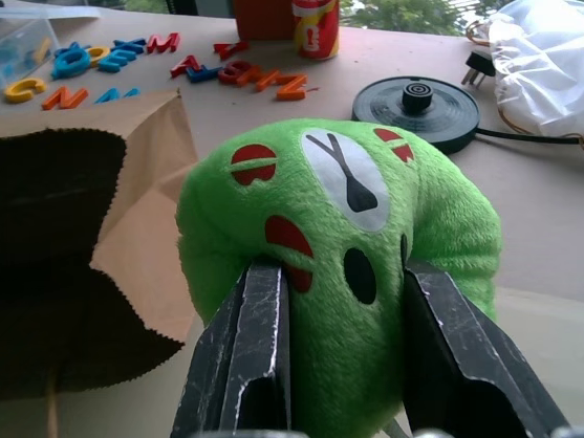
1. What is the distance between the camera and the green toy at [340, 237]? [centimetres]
7.6 centimeters.
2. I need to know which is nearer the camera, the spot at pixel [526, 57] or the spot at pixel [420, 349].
It looks like the spot at pixel [420, 349] is nearer.
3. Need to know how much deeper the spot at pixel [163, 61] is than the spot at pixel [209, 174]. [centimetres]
About 44.4 centimeters further away.
